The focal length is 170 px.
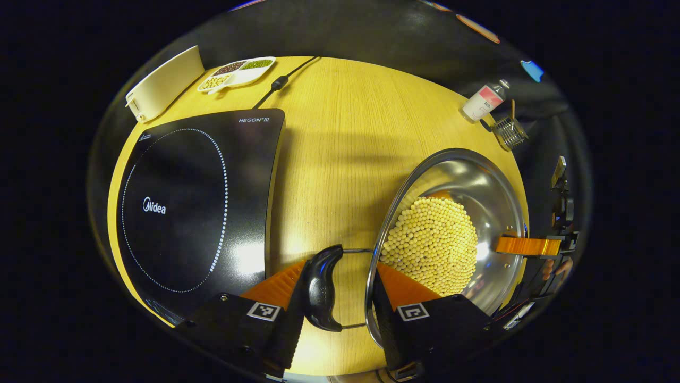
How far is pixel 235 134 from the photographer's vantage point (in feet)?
0.433

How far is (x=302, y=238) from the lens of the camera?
0.165 metres

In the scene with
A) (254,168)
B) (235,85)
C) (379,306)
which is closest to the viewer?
(379,306)

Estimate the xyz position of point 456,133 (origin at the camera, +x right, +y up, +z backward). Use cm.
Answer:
(22.8, 13.6, -25.7)

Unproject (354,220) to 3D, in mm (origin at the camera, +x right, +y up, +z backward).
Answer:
(15, -31, -179)

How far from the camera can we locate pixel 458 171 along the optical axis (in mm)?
165

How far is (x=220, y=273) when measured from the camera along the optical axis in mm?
101

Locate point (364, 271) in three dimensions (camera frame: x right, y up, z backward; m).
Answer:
(0.026, -0.095, -0.168)

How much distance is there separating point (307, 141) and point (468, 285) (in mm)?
322

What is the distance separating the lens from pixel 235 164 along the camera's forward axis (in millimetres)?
126

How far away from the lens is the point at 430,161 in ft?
0.430

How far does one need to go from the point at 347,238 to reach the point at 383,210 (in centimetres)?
5.6

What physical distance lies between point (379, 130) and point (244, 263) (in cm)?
23.6

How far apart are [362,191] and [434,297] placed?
0.141m

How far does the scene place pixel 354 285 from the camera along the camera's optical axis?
6.37 inches

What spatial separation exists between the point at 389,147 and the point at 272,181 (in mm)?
156

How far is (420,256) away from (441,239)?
39 mm

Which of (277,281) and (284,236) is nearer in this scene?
(277,281)

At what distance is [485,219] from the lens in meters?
0.185

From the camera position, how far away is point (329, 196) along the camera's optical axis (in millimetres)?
180

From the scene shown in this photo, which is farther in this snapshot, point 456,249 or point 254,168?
point 456,249

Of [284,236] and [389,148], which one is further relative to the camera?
[389,148]

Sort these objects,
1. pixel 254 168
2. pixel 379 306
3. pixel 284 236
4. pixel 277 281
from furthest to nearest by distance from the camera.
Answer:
pixel 284 236, pixel 254 168, pixel 277 281, pixel 379 306
